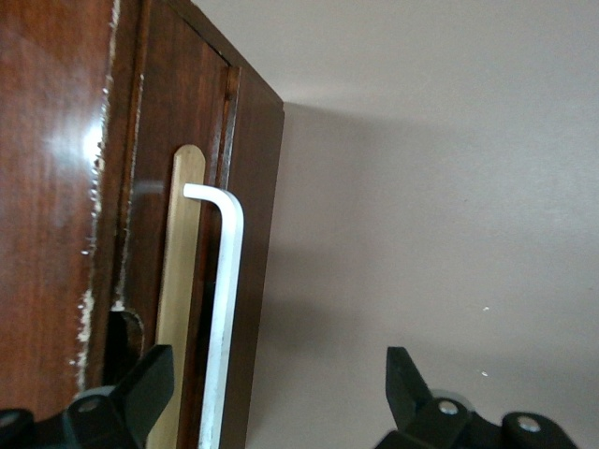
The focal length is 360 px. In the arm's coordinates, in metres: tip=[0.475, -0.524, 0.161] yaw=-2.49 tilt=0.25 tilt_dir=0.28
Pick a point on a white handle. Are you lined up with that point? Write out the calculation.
White handle: pixel (231, 233)
Spot straight below the gripper: (336, 296)
Gap right in the picture: about -0.030 m
Gap up in the picture: about 0.060 m
Picture right, in the arm's axes = (cos(yaw), sin(yaw)) = (cos(-2.49), sin(-2.49)) = (-0.795, -0.606)
Picture up, in the arm's axes = (-sin(yaw), cos(yaw)) = (0.606, -0.795)
Move = gap right * picture right + gap up * picture up = -0.030 * (-0.795, -0.606) + 0.060 * (0.606, -0.795) = (0.060, -0.030) m
New position = tip + move = (0.475, -0.524) + (0.060, -0.030) = (0.535, -0.554) m
Distance to move = sqrt(0.060^2 + (-0.030)^2) = 0.067 m
Lined up (within 0.02 m)? 0.067 >= 0.02, so no
